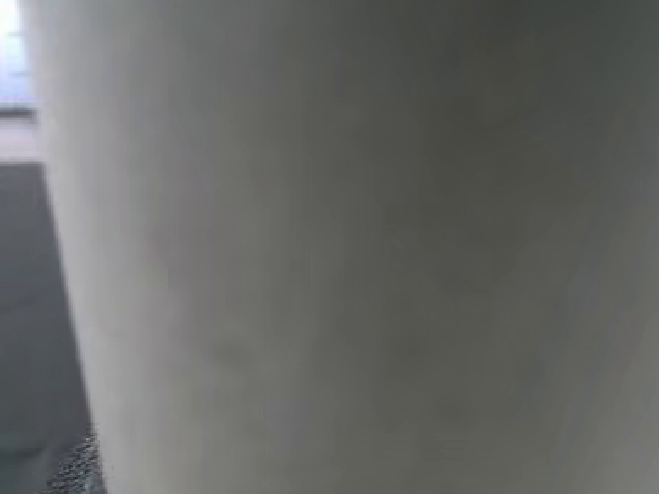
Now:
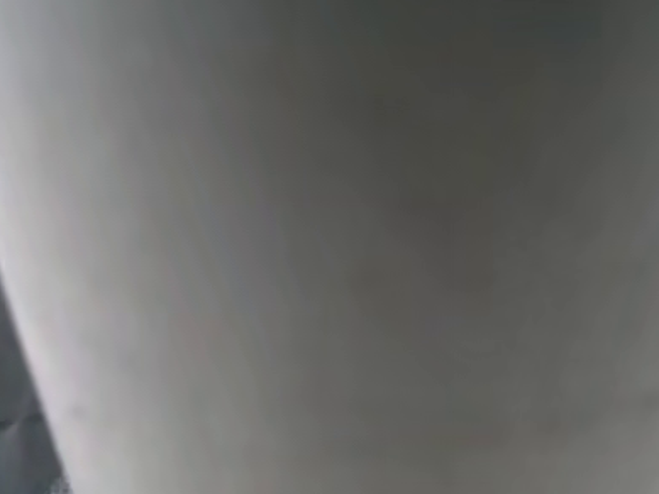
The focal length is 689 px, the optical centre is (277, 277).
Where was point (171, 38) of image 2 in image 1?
out of view
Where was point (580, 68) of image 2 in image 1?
out of view
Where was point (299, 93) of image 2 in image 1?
out of view
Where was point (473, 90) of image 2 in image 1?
out of view
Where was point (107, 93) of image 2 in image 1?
out of view
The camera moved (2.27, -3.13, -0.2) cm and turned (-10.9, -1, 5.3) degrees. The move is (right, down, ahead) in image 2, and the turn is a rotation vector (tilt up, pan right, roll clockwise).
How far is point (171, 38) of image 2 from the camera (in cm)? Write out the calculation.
Same point in image 1: out of view, so can't triangulate
Estimated depth ≈ 3.9 cm
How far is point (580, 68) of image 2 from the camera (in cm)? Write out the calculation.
Same point in image 1: out of view, so can't triangulate
Estimated depth ≈ 3.7 cm
